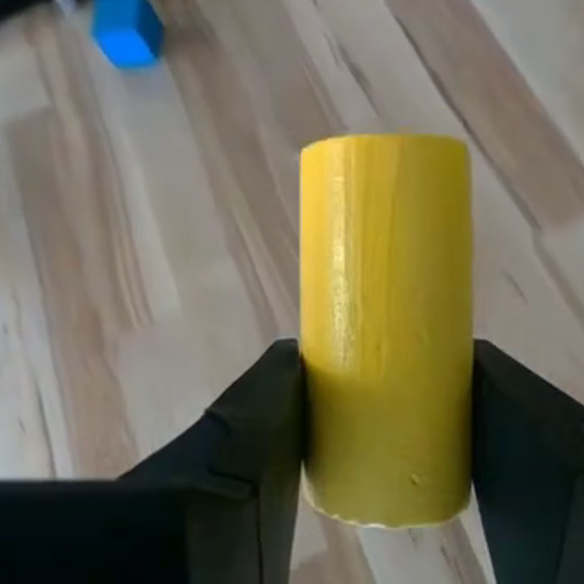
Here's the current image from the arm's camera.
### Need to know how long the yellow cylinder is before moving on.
5.9 cm

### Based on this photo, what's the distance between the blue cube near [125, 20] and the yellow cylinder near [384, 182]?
31.4 cm

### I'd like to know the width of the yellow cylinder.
2.8 cm

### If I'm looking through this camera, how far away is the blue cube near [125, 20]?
33.8 cm

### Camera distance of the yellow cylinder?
8.7 cm

